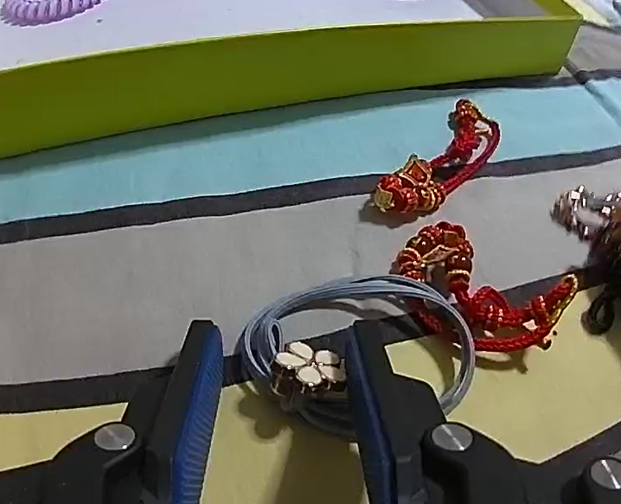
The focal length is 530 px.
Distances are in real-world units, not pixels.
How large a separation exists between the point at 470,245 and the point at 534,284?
0.093 feet

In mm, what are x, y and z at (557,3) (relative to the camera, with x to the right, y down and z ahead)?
(128, -123, 229)

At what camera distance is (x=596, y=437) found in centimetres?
12.7

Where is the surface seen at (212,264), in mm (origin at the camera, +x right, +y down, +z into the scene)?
(-27, 4, 144)

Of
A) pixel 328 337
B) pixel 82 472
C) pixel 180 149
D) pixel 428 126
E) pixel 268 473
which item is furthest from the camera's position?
pixel 428 126

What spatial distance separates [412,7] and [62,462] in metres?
0.259

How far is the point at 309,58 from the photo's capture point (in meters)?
0.172

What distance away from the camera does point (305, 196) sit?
16.5cm

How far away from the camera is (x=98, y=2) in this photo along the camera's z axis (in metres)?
0.215

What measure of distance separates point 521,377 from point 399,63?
12.2cm

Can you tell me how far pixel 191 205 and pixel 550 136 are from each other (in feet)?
0.496

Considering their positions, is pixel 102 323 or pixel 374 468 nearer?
pixel 374 468

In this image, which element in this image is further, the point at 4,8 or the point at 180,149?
the point at 4,8

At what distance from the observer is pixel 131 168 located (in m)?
0.161

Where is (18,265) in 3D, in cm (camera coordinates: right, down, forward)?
(-8.1, 0.5, 13.3)

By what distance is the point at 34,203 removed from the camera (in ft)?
0.479

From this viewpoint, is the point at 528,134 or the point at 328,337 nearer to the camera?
the point at 328,337

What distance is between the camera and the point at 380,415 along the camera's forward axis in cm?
8.7

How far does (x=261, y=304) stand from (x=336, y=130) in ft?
0.253

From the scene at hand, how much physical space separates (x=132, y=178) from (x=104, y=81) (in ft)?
0.104

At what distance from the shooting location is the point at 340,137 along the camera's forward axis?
18.4 centimetres

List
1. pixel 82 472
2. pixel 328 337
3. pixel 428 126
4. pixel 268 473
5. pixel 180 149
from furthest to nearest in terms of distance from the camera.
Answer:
1. pixel 428 126
2. pixel 180 149
3. pixel 328 337
4. pixel 268 473
5. pixel 82 472

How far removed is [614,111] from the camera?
0.228 m
